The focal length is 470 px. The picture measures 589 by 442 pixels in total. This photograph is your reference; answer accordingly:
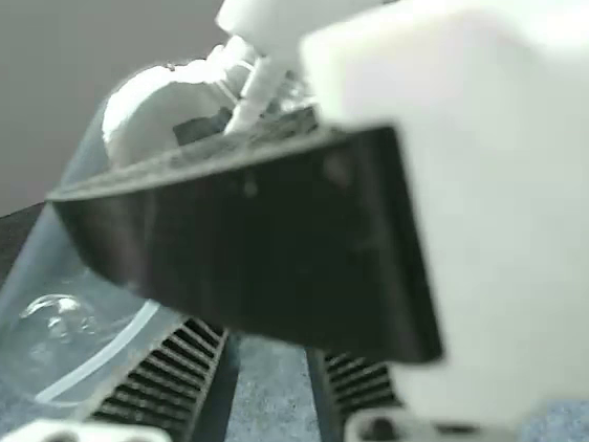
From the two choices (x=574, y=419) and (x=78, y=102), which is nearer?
(x=574, y=419)

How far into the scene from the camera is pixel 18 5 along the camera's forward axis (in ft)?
1.207

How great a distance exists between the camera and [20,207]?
434 mm

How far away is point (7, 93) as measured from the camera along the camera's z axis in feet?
1.281

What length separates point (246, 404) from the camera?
9.52 inches

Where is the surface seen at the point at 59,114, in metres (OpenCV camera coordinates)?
(-0.212, -0.096, 0.421)

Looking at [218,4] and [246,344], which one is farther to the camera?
[218,4]

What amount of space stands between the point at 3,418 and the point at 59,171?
25.6 centimetres

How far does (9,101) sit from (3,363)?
0.753 ft

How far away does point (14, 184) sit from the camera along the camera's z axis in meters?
0.424

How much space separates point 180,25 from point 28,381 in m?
0.335

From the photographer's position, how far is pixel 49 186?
44.2 cm

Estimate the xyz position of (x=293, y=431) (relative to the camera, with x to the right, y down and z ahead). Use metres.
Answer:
(0.000, 0.100, 0.228)

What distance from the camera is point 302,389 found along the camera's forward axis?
0.247m

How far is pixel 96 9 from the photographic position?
40.2 cm

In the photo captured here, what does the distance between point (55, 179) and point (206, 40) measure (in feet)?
0.658

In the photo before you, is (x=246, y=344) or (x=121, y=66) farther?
(x=121, y=66)
